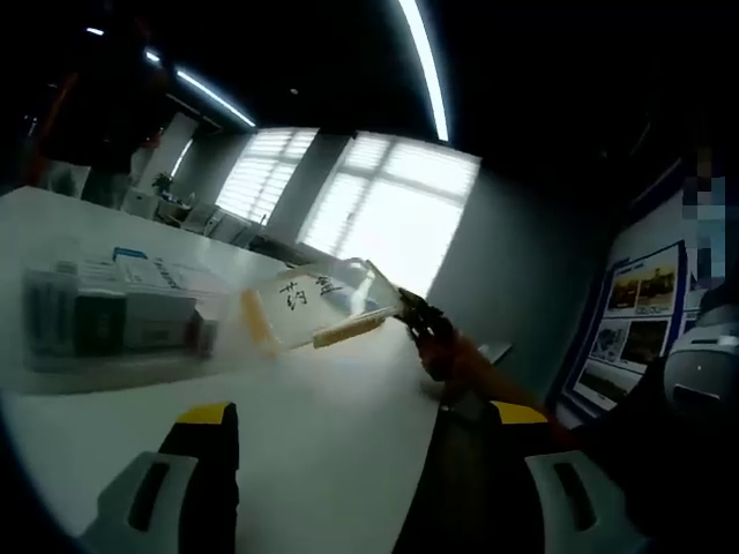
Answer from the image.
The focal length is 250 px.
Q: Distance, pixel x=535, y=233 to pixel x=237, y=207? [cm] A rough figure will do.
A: 442 centimeters.
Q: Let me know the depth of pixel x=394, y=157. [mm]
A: 2698 millimeters.
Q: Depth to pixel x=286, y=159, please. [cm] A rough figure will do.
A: 339 centimeters.
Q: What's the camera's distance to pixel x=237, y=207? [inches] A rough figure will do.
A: 145 inches.
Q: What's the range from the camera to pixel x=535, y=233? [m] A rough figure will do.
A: 1.99 meters.
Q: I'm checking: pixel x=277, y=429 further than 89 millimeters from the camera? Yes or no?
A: Yes.
